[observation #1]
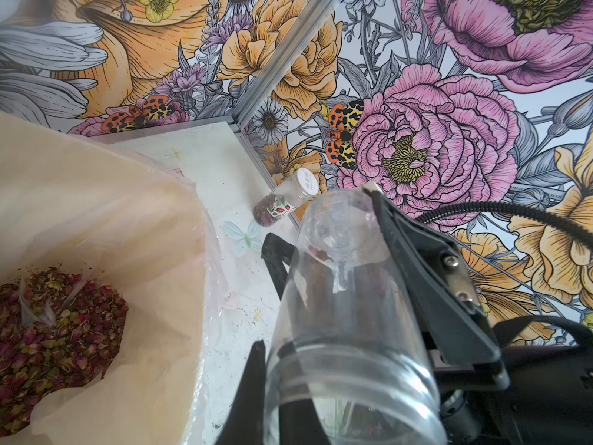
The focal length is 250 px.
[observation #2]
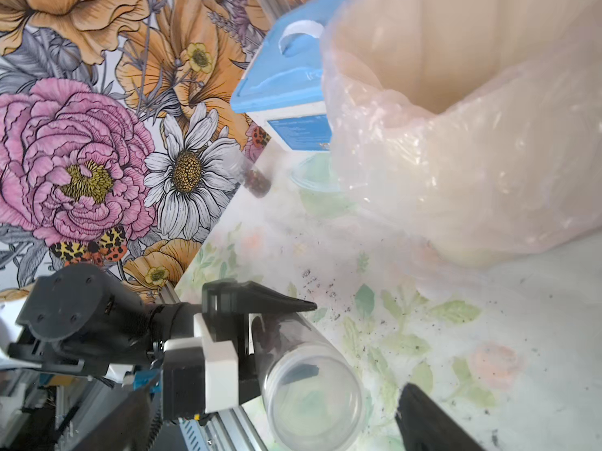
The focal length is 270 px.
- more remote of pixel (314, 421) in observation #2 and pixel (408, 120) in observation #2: Pixel (408, 120) in observation #2.
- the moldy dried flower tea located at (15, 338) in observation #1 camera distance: 24.7 centimeters.
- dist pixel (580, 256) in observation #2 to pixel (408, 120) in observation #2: 29.1 centimeters.
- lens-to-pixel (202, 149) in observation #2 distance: 70.1 centimeters.
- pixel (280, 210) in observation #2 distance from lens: 62.2 centimeters.
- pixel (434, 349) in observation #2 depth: 35.1 centimeters.
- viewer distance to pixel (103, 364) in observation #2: 20.4 centimeters.
